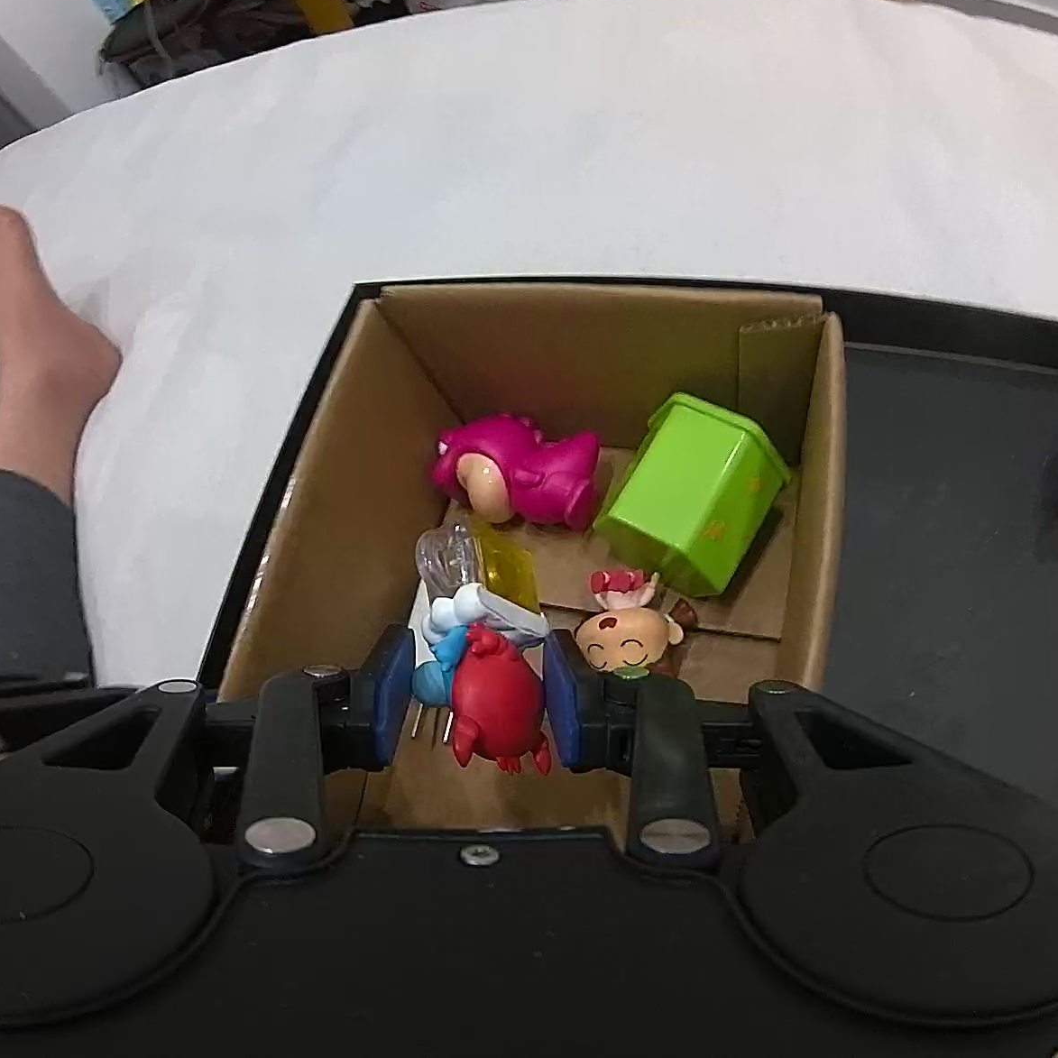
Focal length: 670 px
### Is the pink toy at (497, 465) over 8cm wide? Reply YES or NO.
NO

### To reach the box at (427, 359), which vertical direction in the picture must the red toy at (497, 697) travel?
Up

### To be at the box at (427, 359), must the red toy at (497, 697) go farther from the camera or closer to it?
Farther

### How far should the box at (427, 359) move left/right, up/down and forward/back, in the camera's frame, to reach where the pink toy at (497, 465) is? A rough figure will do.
Right by 3cm, down by 4cm, forward by 0cm

